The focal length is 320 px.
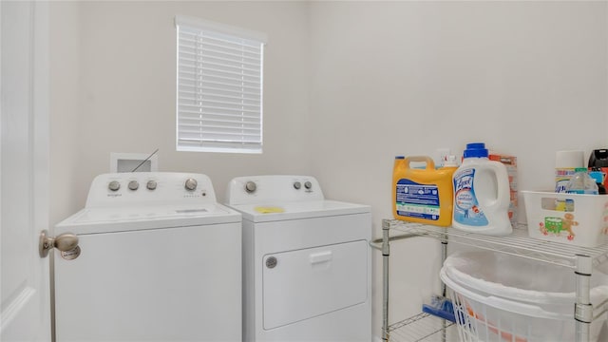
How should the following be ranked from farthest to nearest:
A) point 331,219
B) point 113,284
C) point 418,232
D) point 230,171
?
1. point 230,171
2. point 331,219
3. point 418,232
4. point 113,284

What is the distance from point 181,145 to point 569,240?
6.24ft

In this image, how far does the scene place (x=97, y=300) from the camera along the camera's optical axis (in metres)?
1.05

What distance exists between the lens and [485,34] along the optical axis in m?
1.29

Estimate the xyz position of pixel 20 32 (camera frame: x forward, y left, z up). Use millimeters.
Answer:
(634, 566, 276)

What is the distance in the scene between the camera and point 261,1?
7.23 feet

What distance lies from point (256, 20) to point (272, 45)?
186mm

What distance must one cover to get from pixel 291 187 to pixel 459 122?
1.00 meters

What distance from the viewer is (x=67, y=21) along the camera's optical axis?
144 cm

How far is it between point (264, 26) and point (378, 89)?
0.99m

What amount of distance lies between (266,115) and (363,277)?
126 centimetres

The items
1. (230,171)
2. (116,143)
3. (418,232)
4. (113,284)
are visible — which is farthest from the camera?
(230,171)

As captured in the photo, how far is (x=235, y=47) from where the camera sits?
214 cm

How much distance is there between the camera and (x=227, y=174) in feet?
6.91

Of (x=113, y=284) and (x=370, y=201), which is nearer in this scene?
(x=113, y=284)

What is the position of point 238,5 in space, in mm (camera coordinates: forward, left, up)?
(2121, 434, 1106)

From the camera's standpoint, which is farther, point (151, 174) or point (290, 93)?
point (290, 93)

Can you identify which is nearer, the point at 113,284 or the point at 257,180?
the point at 113,284

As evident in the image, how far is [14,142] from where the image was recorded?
60cm

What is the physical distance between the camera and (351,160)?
1.95 meters

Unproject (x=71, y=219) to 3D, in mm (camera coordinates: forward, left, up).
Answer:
(1146, 838, -176)

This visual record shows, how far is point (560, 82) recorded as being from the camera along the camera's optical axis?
42.3 inches

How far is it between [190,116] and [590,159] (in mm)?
1928
